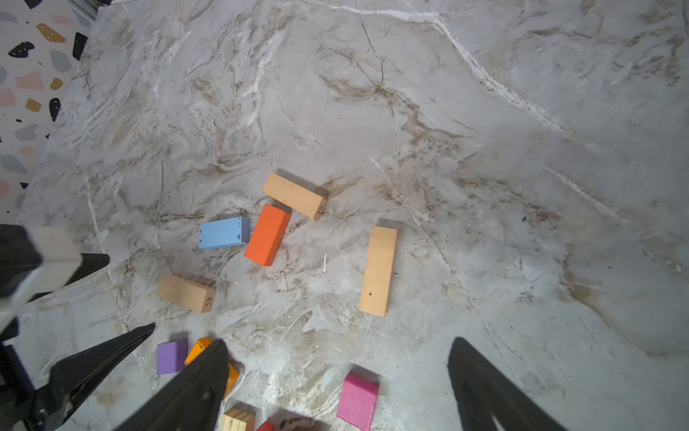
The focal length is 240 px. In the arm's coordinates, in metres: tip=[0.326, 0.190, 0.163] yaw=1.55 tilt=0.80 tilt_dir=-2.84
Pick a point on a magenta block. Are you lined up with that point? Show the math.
Magenta block: at (358, 401)
Going straight down, the gripper lands at: (383, 315)
Error right in the image ~ -0.026 m
Error up in the image ~ -0.065 m
Image right, in the arm's axes = (cos(yaw), sin(yaw)) = (cos(1.55), sin(1.55)) = (0.021, 1.000)
Image up, in the arm's axes = (-sin(yaw), cos(yaw)) = (-1.000, 0.021)
Move = error right * image right + error up * image up = -0.026 * (0.021, 1.000) + (-0.065) * (-1.000, 0.021) = (0.064, -0.027) m
Goal = tip + move = (0.326, 0.190) + (0.064, -0.027) = (0.390, 0.163) m
Distance to move = sqrt(0.064**2 + (-0.027)**2) = 0.069 m
Lined up (within 0.02 m)? 0.069 >= 0.02, so no
